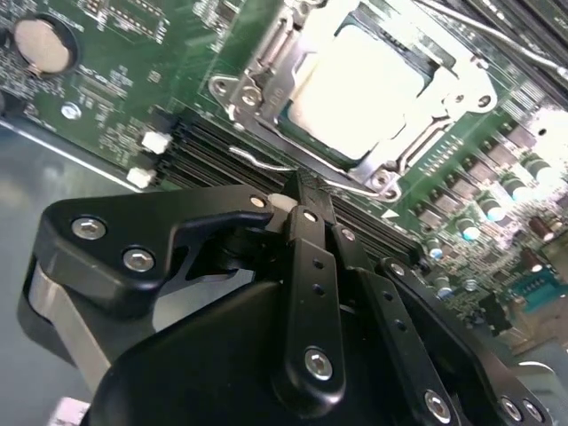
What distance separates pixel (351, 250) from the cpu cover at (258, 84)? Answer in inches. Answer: 3.0 inches.
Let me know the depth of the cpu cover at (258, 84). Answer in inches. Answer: 5.6 inches.
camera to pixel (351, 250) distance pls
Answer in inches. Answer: 4.6 inches.
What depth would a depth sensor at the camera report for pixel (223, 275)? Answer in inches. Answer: 4.2 inches.
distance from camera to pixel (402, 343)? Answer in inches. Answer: 3.0 inches.
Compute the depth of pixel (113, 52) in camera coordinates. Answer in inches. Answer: 5.6 inches.
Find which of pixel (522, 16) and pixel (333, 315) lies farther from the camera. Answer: Pixel (522, 16).
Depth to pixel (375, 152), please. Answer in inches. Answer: 6.0 inches.
